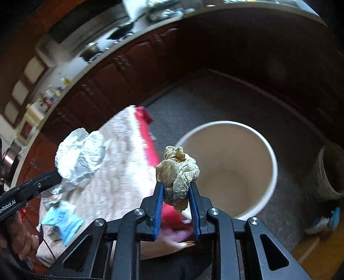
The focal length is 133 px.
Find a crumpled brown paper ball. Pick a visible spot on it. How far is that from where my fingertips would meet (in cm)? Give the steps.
Where the fingertips would meet: at (173, 188), depth ~ 12.9 cm
Crumpled brown paper ball: at (177, 172), depth ~ 11.9 cm
Ahead = object depth - fingertip depth = 11.9 - 12.9 = -1.0 cm
Right of the fingertips ~ 0.3 cm
Down from the fingertips ~ -1.8 cm
Total distance = sqrt(ahead**2 + right**2 + down**2) = sqrt((-1.0)**2 + 0.3**2 + (-1.8)**2) = 2.1 cm
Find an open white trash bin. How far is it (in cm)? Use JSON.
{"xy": [266, 148], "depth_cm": 26.2}
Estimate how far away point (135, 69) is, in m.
1.11
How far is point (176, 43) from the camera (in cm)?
107.6
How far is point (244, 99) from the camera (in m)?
0.94
